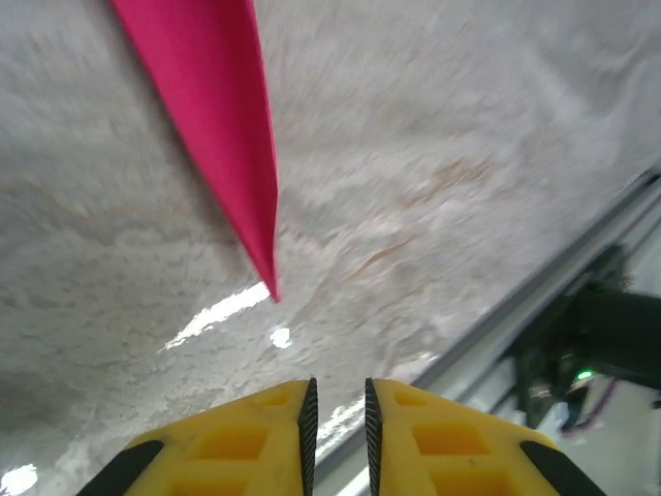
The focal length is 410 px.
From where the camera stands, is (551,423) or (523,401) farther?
(551,423)

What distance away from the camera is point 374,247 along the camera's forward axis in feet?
0.543

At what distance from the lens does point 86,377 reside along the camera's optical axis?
102 mm

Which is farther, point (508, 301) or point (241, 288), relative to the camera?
point (508, 301)

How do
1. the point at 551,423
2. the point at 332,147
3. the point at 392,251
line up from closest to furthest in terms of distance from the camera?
the point at 332,147, the point at 392,251, the point at 551,423

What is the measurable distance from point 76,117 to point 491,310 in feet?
0.709

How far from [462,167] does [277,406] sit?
161mm

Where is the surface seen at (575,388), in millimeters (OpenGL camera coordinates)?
(194, -113, -324)

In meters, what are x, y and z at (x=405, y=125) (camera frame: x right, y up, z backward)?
(0.029, 0.052, -0.170)

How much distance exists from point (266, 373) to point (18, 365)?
6.9cm

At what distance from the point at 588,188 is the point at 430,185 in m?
0.202

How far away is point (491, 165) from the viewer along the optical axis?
8.56 inches

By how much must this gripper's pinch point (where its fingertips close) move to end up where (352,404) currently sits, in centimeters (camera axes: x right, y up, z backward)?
(0.6, -2.9, -7.4)

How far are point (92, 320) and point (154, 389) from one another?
0.027 m

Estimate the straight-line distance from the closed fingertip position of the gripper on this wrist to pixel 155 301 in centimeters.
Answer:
5.8

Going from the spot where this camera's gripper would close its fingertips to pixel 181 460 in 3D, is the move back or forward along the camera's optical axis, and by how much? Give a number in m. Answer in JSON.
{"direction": "back", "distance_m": 0.035}

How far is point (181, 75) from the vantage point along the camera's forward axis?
0.355ft

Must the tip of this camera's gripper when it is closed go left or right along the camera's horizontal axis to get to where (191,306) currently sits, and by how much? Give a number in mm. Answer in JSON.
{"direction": "left", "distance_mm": 43}

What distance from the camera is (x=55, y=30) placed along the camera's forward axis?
3.58 inches

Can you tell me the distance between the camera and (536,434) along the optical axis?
6.4 cm

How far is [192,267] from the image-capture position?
118mm

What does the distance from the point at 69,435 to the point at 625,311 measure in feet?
1.063

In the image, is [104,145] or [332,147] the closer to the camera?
[104,145]

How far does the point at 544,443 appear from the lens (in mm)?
61

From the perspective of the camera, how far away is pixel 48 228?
0.094 meters

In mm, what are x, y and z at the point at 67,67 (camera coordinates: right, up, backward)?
(-62, 42, -93)

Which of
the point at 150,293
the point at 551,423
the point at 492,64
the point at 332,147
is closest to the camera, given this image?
the point at 150,293
